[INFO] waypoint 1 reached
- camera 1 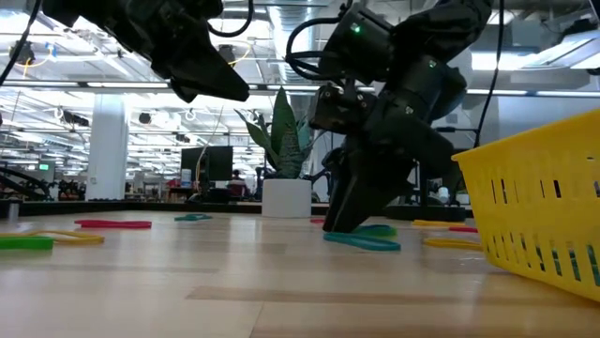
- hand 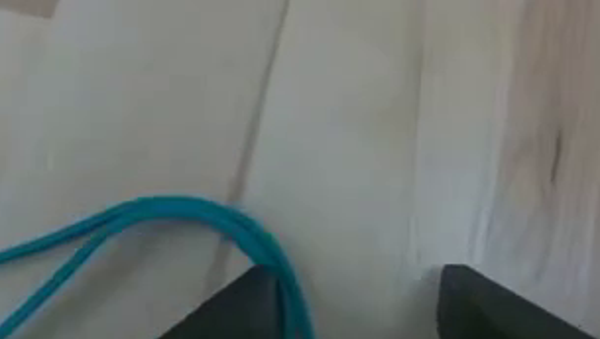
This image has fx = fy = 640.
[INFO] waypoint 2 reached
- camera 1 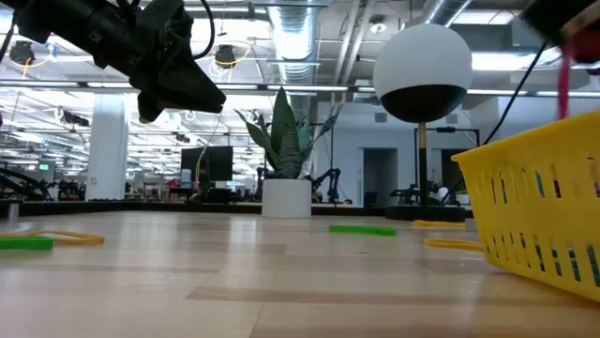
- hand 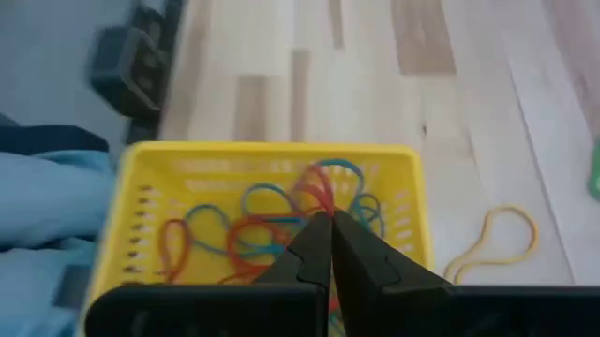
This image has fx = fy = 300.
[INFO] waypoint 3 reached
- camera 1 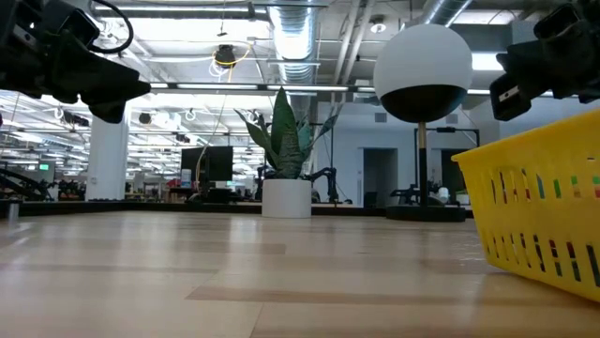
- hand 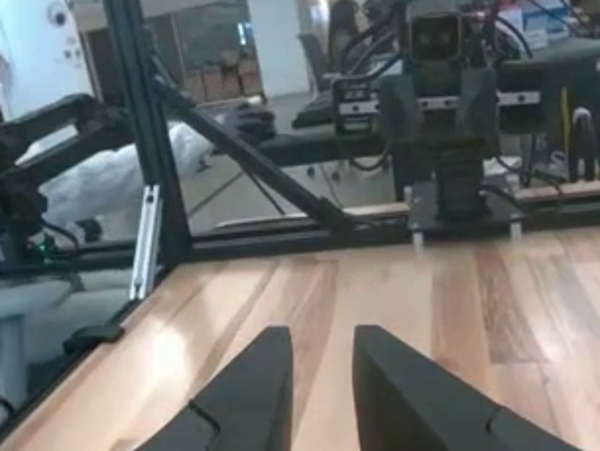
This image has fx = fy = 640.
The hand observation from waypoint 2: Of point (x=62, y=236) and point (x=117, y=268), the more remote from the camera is point (x=62, y=236).
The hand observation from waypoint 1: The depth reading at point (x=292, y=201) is nine centimetres.
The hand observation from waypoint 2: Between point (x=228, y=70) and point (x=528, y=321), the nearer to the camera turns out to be point (x=528, y=321).
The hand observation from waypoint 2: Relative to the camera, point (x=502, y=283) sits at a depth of eighteen centimetres.
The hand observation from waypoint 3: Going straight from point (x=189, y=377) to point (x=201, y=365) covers two centimetres.
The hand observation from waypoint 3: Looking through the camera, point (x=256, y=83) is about four hundred seventy-six centimetres away.
